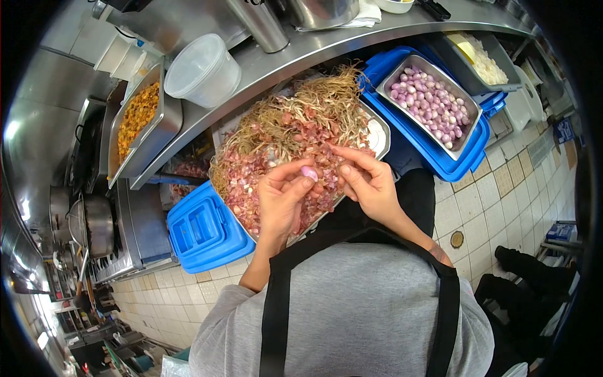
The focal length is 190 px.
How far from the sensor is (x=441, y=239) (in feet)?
2.921

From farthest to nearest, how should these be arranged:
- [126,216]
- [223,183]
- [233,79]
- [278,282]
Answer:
[126,216] > [223,183] > [233,79] > [278,282]

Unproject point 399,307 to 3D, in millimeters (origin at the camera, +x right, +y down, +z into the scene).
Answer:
(120, 127, 170)

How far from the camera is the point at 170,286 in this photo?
1.588 meters

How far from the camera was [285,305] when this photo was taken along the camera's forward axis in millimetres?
197

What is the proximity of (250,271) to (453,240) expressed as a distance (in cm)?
117.7

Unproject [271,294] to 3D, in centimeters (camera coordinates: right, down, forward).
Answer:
(-2.7, 11.7, 21.0)

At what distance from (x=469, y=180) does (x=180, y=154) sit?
2024 mm

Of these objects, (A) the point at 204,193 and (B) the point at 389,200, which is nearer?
(B) the point at 389,200

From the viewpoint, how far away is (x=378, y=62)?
1.653 ft

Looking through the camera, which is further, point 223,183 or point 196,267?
point 196,267

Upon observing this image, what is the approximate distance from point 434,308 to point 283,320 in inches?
6.84

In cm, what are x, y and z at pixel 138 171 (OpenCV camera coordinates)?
(-45.0, -7.2, 42.4)

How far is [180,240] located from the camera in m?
0.733

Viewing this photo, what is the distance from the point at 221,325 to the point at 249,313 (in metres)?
0.044

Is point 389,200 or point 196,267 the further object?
point 196,267

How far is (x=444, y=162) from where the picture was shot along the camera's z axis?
18.18 inches

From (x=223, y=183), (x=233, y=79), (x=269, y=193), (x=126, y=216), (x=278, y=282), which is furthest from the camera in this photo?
(x=126, y=216)

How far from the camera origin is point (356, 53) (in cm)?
64.2

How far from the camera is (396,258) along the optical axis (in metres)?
0.224

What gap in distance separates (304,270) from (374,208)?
12.3 cm

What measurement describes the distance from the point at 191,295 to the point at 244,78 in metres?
1.795

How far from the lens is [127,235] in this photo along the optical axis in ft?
1.888
